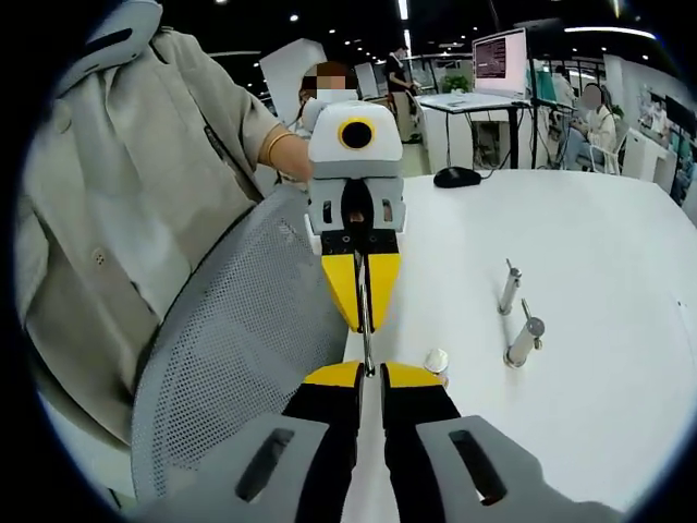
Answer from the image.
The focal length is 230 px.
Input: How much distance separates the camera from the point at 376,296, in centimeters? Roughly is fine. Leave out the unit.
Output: 13
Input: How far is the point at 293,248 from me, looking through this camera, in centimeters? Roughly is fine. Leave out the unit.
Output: 29
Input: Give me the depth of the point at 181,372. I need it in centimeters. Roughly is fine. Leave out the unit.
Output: 14
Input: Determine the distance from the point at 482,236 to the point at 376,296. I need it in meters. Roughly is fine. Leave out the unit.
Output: 0.27
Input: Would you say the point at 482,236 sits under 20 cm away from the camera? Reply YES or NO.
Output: NO
